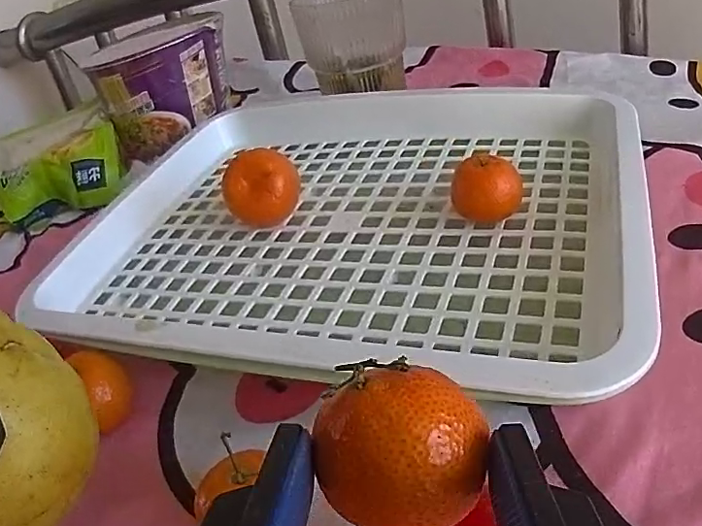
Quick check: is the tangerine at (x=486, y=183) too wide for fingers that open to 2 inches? no
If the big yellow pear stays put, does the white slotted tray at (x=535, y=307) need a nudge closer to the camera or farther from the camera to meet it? closer
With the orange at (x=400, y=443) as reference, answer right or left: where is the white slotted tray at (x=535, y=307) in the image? right
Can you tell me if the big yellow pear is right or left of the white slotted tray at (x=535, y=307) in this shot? left
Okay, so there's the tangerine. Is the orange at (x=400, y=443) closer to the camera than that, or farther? closer
